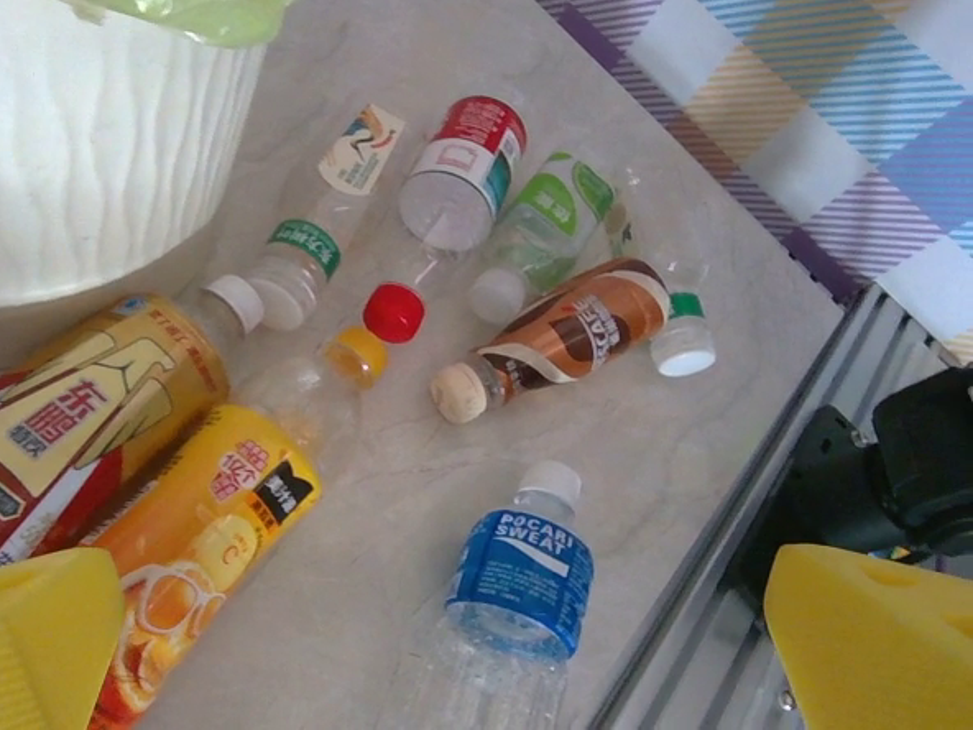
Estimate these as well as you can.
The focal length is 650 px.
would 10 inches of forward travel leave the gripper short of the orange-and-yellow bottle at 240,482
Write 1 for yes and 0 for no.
0
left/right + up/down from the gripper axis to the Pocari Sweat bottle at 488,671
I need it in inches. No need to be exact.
Centering the claw on the Pocari Sweat bottle at 488,671 means moving it 1 inch right and 8 inches down.
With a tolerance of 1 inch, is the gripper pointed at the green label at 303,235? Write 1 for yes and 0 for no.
0
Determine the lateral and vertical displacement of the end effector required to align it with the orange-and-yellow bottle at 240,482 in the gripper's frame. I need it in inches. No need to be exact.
Aligning the claw with the orange-and-yellow bottle at 240,482 in the end effector's frame takes 3 inches left and 4 inches down.
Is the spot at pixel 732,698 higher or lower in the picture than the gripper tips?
In the picture, the spot at pixel 732,698 appears lower than the gripper tips.
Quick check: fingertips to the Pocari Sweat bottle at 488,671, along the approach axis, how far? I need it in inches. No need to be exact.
The remaining forward travel before the fingers are even with the Pocari Sweat bottle at 488,671 is 6 inches.
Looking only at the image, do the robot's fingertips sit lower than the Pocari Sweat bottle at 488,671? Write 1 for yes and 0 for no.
0.
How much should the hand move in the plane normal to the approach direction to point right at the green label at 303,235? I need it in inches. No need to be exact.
To center the green label at 303,235 on the tool axis, the gripper moves 3 inches left and 1 inch down.
